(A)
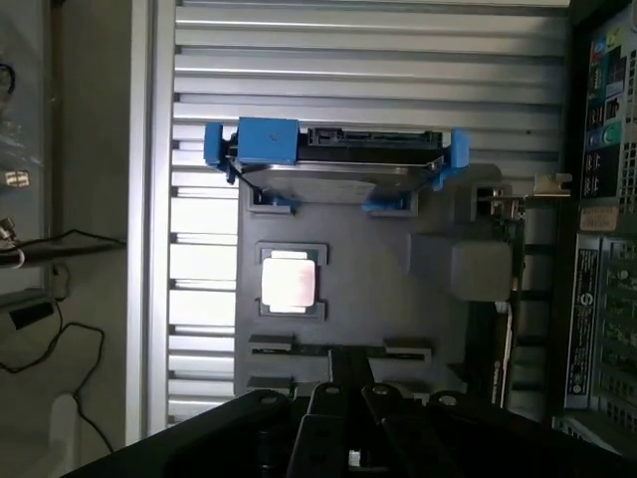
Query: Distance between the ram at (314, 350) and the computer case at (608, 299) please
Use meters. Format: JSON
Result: {"value_m": 0.234}
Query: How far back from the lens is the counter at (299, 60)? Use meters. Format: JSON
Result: {"value_m": 0.325}
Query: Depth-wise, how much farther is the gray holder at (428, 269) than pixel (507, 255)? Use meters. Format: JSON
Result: {"value_m": 0.070}
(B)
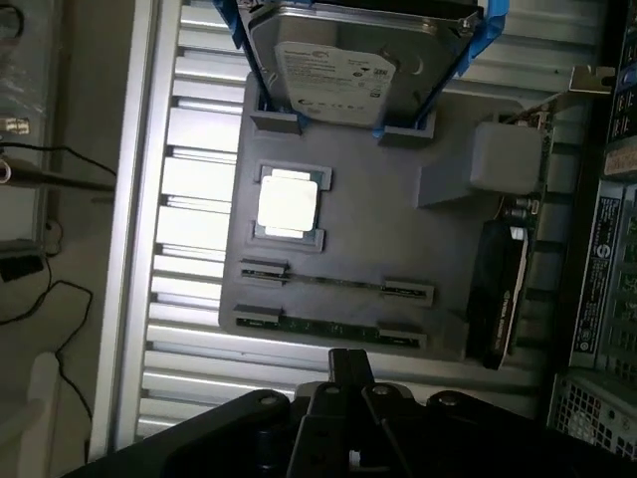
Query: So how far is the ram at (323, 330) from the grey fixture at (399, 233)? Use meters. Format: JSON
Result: {"value_m": 0.095}
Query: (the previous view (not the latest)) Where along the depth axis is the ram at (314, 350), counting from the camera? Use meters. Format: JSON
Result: {"value_m": 0.325}
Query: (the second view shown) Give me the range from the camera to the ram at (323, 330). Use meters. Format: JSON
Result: {"value_m": 0.306}
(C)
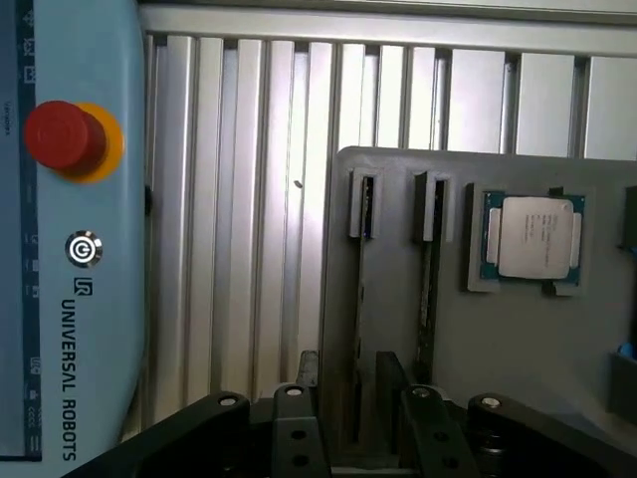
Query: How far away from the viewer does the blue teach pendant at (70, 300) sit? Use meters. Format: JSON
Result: {"value_m": 0.183}
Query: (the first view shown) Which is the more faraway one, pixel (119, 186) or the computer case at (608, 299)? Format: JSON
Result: {"value": "pixel (119, 186)"}
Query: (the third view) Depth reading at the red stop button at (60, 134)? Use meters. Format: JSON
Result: {"value_m": 0.159}
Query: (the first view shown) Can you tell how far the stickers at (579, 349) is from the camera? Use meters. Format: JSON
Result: {"value_m": 0.311}
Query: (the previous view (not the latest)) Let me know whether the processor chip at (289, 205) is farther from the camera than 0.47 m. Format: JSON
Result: {"value": false}
